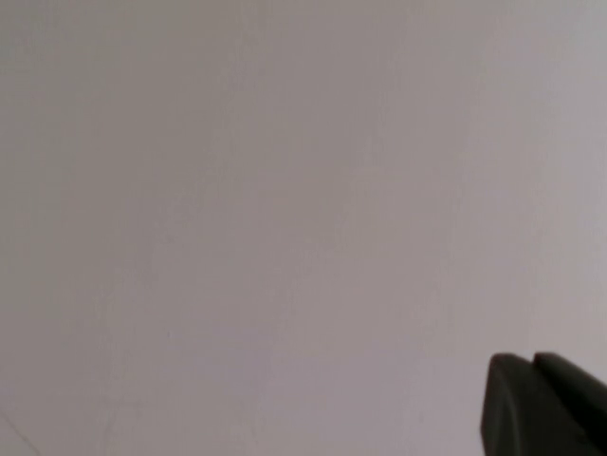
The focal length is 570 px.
How far into the scene is the surface at (117, 48), counting from the camera? -> About 31.4 centimeters.
How far away from the viewer does the surface at (65, 136) sit? -> Depth: 31.5 centimeters.
What's the distance from my viewpoint to the surface at (537, 300)? -> I'd say 34.5 centimeters.
Camera distance of the surface at (239, 212)? -> Its depth is about 32.7 centimeters.
camera to the surface at (421, 138) distance pls -> Approximately 33.1 centimeters.
I'm wondering how far the surface at (373, 63) is from the surface at (239, 212). -> About 11.3 centimeters apart.
How far is the surface at (537, 300) to the surface at (117, 48)? -> 27.9 centimeters
So how far away from us is the surface at (373, 63) in this picture? -> Looks like 32.6 centimeters.
